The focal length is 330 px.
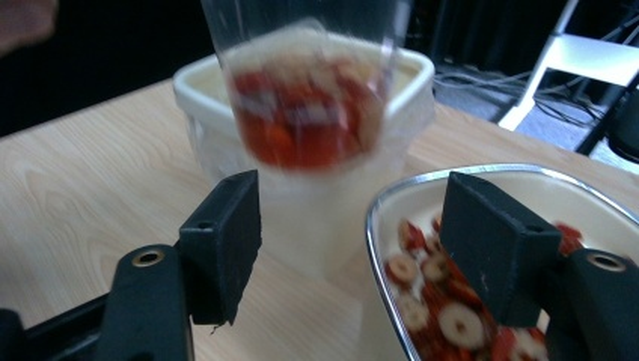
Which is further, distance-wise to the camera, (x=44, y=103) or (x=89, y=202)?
(x=44, y=103)

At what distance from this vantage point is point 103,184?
0.365m

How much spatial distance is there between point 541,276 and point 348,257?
0.757ft

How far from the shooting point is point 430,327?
0.131 metres

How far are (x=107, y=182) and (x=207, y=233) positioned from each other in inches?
14.57

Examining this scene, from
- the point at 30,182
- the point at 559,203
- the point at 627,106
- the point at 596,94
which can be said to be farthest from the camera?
the point at 596,94

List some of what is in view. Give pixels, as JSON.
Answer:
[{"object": "cream tub", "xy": [410, 83]}]

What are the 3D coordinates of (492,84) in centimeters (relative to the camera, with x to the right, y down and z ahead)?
(99.4, -54.8, 187.1)

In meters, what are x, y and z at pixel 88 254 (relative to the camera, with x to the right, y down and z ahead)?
(-0.210, 0.068, 0.296)

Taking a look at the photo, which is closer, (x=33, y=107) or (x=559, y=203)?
(x=559, y=203)

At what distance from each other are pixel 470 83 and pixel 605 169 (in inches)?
66.28

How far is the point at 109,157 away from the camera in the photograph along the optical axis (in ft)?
1.317

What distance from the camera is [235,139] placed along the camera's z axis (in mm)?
213

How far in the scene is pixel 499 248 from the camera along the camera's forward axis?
7.4 centimetres

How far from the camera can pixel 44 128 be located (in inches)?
17.52

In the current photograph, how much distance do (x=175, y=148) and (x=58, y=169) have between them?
5.19 inches

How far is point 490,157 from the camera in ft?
1.361

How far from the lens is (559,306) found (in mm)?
65
